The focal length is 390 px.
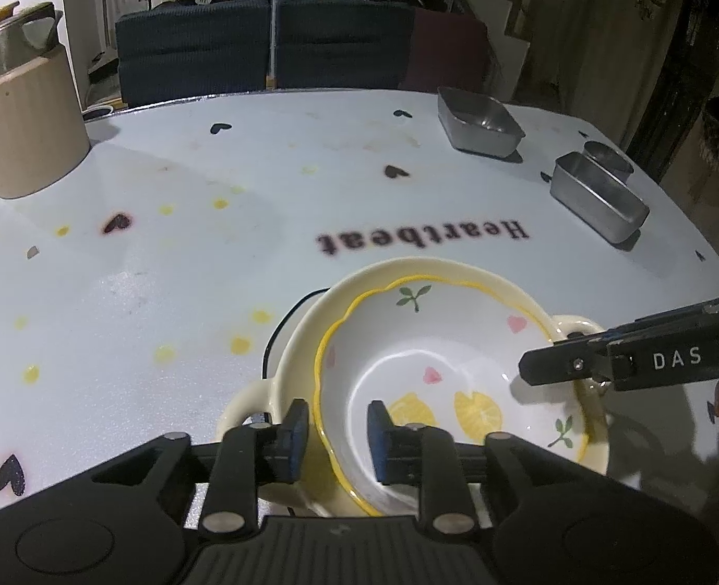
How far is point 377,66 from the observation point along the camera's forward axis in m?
0.955

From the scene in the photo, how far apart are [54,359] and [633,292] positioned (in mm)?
558

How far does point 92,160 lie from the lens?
1.233 feet

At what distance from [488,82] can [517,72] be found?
0.777 ft

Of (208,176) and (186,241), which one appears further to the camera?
(208,176)

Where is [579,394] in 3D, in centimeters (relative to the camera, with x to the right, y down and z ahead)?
(12.5, 5.5, 18.9)

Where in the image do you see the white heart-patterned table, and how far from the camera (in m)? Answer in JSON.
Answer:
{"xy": [131, 277], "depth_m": 0.274}

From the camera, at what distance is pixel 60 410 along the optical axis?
7.62 inches

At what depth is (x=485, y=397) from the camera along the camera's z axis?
20.8 centimetres

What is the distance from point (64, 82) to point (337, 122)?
1.160 feet

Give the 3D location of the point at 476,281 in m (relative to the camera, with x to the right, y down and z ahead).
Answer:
(0.069, -0.007, 0.224)

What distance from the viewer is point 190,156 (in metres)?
0.394

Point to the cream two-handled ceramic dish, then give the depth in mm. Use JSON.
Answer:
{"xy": [298, 350], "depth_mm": 180}

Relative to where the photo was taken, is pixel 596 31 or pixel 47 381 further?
pixel 596 31

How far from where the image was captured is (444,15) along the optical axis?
5.051 ft

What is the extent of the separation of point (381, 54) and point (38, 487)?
3.697 ft

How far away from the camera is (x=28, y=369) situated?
8.08 inches

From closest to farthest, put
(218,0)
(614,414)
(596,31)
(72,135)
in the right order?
(614,414), (72,135), (218,0), (596,31)

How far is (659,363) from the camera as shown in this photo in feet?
0.415
